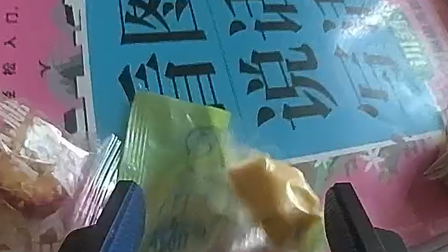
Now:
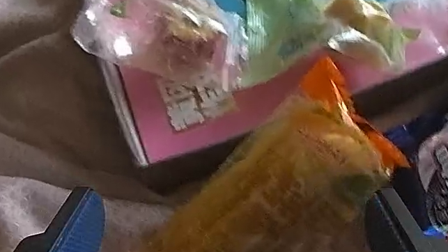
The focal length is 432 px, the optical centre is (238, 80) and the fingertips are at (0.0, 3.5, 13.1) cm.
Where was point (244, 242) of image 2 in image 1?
out of view
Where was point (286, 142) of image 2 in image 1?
out of view
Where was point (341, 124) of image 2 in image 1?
out of view
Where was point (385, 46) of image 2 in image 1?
out of view
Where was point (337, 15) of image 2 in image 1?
[247, 200]
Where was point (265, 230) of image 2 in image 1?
out of view
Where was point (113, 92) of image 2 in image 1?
out of view
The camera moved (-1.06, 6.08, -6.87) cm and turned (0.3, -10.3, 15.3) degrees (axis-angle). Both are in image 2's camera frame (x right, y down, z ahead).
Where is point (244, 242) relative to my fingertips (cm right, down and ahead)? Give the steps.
Match in image 1: out of view, so can't triangulate
Estimated depth ≈ 12.7 cm
Right of the camera ≈ 0.2 cm
Down from the camera ≈ 5.0 cm
Offset = (right, down, depth) - fingertips = (0.2, 5.0, 12.7) - (0.0, 3.5, 13.1) = (0.2, 1.5, -0.4) cm
Between the fingers? maybe
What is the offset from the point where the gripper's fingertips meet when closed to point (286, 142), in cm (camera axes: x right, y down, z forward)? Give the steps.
Match in image 1: out of view, so can't triangulate
Estimated depth ≈ 13.6 cm
Right of the camera = (x - centre x) * depth / focal length = (286 - 238) * 13.6 / 432 = 1.5 cm
Down from the camera = (y - centre y) * depth / focal length = (142 - 80) * 13.6 / 432 = 2.0 cm
Offset = (right, down, depth) - fingertips = (1.5, 2.0, 13.6) - (0.0, 3.5, 13.1) = (1.5, -1.5, 0.5) cm
Between the fingers? maybe
